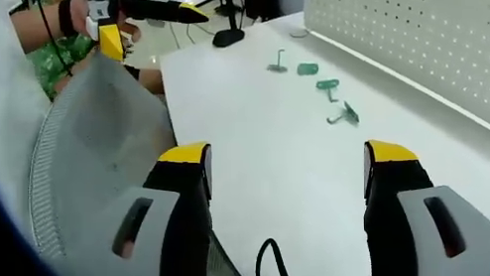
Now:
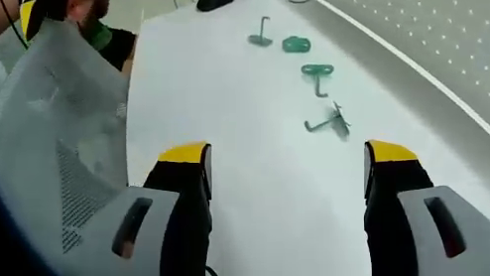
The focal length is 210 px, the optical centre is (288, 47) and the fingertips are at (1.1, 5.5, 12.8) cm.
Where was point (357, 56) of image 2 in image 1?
[354, 73]
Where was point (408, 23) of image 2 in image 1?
[398, 49]
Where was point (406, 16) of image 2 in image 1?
[395, 44]
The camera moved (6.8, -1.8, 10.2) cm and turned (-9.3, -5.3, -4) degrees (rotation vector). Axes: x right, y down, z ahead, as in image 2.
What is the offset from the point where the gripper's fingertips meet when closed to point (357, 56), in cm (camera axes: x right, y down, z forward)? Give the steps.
In image 1: (354, 73)
Lens distortion: too large to triangulate
Estimated depth ~ 32.0 cm
Right of the camera ~ 11.0 cm
Down from the camera ~ 1.4 cm
From the fingertips = (right, down, depth) - fingertips = (11.0, 1.4, 32.0) - (1.1, 5.5, 12.8) = (9.9, -4.1, 19.2) cm
If I closed now, would that point be between the fingertips? no
